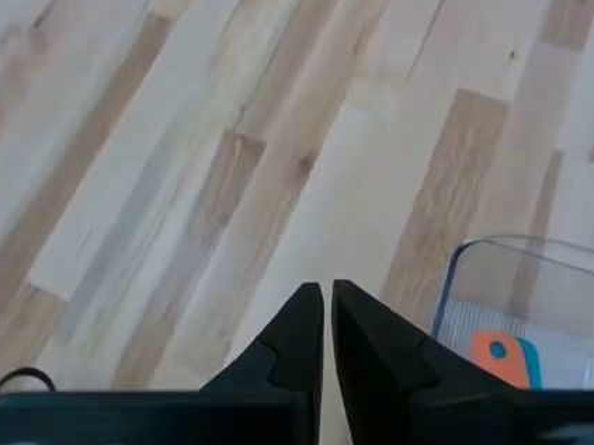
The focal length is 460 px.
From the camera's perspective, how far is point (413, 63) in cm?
40.9

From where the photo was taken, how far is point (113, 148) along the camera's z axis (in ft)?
1.278

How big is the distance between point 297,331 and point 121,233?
32.6 cm

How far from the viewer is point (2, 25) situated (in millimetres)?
428

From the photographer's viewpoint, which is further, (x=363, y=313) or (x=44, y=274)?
(x=44, y=274)

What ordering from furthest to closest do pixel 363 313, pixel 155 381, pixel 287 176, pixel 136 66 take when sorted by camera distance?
1. pixel 136 66
2. pixel 287 176
3. pixel 155 381
4. pixel 363 313

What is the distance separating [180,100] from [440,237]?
25.2 centimetres

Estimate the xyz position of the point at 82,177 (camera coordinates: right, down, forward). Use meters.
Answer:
(-0.184, -0.039, 0.382)

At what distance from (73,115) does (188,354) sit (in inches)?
9.29

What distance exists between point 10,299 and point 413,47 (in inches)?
15.96

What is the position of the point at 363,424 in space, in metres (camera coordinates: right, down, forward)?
(0.012, 0.036, 0.080)

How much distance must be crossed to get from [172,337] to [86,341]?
6.7 cm

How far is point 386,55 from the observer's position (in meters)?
0.412

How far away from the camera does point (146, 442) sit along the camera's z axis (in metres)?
0.035

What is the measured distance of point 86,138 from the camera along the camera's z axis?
0.393 meters

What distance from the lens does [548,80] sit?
40.2cm

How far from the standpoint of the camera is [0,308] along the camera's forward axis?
1.154ft

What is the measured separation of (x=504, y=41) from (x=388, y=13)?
0.108 metres

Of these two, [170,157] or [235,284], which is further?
[170,157]

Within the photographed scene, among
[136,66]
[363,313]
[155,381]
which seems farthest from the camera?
[136,66]

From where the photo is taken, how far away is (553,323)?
0.343 m

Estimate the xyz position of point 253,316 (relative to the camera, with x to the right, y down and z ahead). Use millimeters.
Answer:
(-34, 72, 348)

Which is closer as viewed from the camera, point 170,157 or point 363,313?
point 363,313
